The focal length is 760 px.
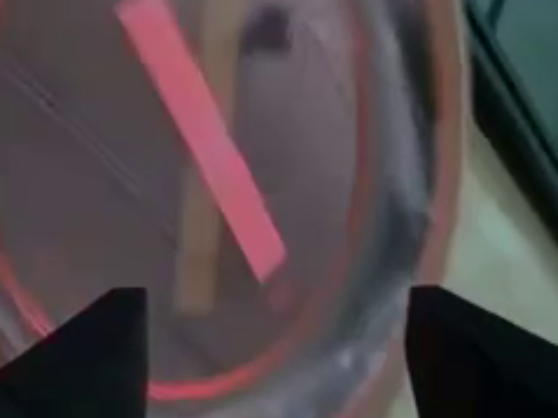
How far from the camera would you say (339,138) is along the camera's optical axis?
0.679ft

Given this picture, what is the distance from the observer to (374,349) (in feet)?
0.656

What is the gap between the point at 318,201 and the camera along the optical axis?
20.4cm

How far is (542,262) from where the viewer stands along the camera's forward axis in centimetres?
45.5

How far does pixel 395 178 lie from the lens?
21.1 centimetres

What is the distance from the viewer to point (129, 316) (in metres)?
0.091

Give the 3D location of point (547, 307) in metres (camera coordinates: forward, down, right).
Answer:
(0.465, 0.058, 0.159)

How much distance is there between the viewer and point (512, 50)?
2538mm

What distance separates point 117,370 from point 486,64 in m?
0.299

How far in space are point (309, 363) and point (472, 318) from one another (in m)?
0.103

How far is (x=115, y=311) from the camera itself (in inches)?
3.61

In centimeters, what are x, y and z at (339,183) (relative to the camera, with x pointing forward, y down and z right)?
(20.7, -0.7, 1.6)

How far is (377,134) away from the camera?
0.210 m

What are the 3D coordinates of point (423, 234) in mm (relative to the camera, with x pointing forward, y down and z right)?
(212, 7, 39)
